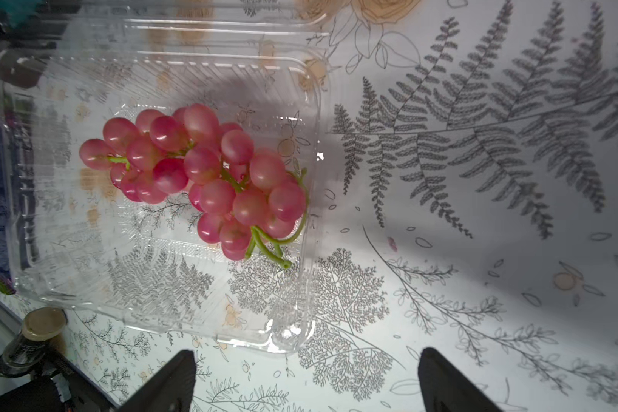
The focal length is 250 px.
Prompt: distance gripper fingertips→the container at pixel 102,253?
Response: about 29.4 centimeters

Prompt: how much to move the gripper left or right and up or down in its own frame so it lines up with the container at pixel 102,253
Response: left: 22.7 centimeters / down: 7.1 centimeters

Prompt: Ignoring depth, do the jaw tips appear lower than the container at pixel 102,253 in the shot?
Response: yes

